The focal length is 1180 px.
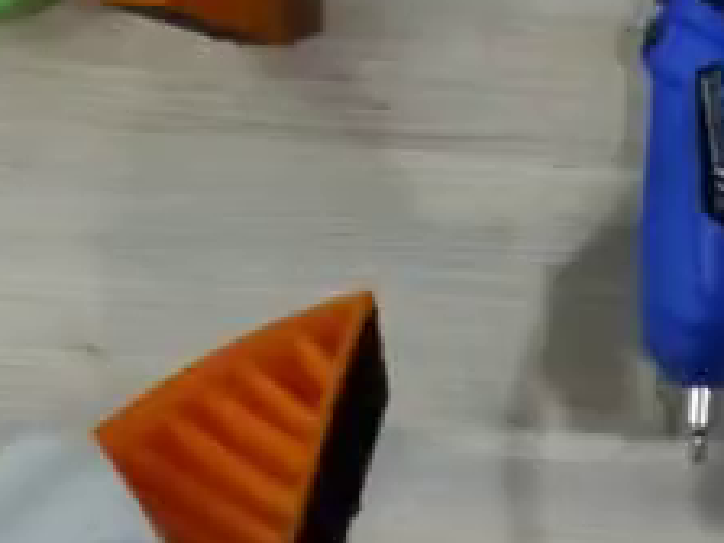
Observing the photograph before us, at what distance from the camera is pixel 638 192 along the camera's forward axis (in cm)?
37.5

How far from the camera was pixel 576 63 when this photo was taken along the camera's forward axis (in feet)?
1.241

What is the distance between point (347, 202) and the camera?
40.4cm

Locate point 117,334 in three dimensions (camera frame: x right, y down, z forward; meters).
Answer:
(-0.079, 0.021, 0.431)

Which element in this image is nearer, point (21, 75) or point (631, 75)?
point (631, 75)

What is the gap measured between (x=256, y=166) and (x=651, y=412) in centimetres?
15.4

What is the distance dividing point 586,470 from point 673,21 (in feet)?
0.493

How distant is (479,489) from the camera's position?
398 millimetres

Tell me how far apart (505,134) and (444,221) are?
3.5 cm

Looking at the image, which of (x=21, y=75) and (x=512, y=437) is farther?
(x=21, y=75)

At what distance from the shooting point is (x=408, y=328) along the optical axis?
0.401m

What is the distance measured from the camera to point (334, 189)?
0.405 metres

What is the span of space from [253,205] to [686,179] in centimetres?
15.1

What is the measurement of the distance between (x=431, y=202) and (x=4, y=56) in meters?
0.152

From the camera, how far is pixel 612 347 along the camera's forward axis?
15.02 inches

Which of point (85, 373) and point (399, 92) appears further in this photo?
point (85, 373)

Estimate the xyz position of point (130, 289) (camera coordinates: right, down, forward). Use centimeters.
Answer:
(-7.5, 0.6, 42.8)

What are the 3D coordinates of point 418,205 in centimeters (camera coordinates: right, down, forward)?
(1.9, -2.2, 39.7)

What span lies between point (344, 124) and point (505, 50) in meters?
0.059

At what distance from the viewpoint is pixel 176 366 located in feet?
1.396

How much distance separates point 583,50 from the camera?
0.377 meters
